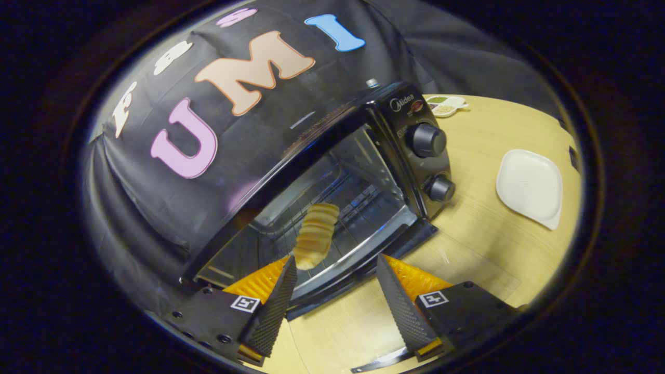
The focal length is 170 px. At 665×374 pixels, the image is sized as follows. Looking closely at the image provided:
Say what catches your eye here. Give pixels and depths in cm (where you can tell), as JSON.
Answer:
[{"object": "white square plate", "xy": [530, 187]}, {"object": "table", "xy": [483, 259]}, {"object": "black toaster oven", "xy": [410, 111], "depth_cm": 11.9}]

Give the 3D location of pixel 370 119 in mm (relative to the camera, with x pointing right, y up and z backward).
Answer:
(26, 66, -119)

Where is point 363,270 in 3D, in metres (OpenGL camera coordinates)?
(0.034, -0.110, -0.191)

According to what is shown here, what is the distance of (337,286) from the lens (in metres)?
0.192

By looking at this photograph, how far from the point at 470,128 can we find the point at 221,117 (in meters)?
0.742

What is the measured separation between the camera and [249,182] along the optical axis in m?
0.600

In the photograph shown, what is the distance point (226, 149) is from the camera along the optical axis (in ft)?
1.655

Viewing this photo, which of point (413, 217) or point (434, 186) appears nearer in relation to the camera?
point (434, 186)

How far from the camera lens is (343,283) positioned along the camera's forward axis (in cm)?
19.2

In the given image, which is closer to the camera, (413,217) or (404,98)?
(404,98)

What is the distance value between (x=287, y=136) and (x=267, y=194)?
0.523 meters

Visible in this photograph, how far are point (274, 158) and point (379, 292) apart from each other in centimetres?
58.0

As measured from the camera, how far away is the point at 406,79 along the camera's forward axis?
577 millimetres

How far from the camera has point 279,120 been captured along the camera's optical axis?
0.524 metres

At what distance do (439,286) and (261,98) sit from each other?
663mm

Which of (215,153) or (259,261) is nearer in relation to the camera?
(259,261)

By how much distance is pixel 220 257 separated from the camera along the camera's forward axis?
175 millimetres

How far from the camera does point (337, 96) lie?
54.3 cm
